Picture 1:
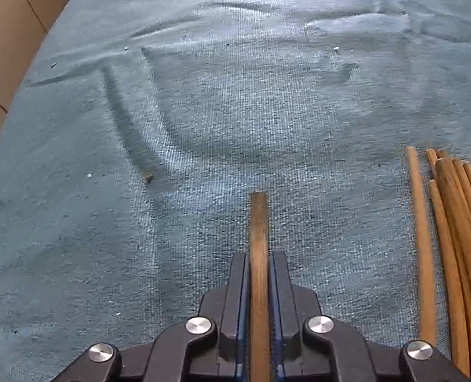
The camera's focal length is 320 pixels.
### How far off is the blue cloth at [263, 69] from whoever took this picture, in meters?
about 0.173 m

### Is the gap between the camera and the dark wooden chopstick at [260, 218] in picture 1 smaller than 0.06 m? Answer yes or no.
no

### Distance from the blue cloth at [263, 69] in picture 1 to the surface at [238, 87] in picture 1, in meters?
about 0.019 m

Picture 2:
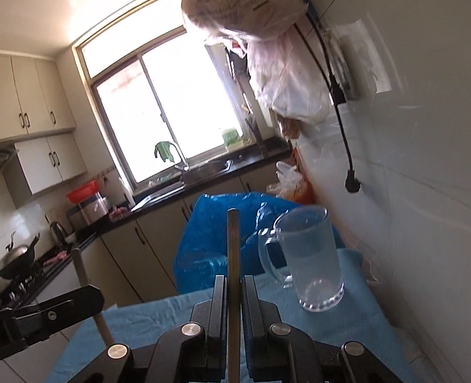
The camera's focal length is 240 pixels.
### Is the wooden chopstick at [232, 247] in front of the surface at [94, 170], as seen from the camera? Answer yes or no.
yes

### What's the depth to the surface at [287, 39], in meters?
about 0.447 m

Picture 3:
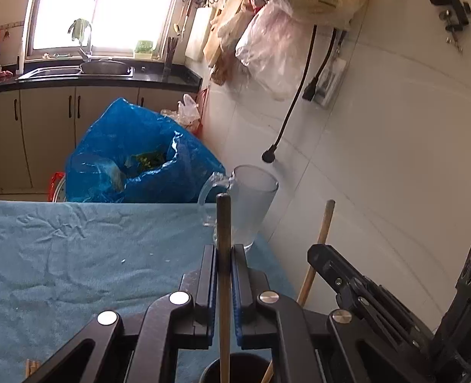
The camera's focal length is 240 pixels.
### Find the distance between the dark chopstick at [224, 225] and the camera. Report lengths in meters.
about 0.114 m

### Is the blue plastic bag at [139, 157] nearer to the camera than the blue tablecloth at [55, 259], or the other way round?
the blue tablecloth

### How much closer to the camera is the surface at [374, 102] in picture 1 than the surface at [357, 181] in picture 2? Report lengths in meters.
0.334 m

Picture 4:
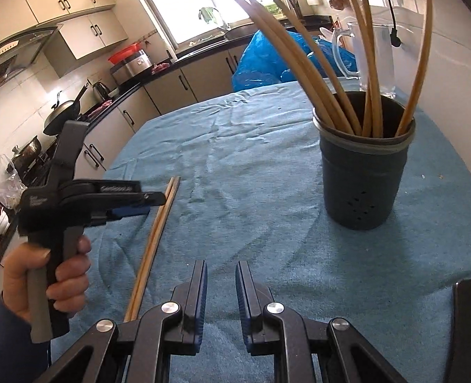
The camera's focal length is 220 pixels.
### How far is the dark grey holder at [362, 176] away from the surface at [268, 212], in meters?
about 0.112 m

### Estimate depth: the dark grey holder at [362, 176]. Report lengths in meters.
about 0.130 m

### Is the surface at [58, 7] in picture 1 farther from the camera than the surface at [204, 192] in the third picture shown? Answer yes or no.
yes

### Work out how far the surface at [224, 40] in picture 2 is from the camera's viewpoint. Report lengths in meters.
about 0.448 m

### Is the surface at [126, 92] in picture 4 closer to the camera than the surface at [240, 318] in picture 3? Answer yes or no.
no

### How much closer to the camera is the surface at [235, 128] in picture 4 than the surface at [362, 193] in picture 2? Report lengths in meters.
0.136 m

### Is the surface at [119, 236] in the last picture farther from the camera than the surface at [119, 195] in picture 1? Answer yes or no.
yes

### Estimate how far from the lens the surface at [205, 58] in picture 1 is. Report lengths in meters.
about 0.182 m

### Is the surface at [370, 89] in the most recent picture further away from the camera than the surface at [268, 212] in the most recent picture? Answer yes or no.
no

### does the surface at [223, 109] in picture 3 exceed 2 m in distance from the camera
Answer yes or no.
no

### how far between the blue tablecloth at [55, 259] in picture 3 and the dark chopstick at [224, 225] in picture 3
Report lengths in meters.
about 0.342 m

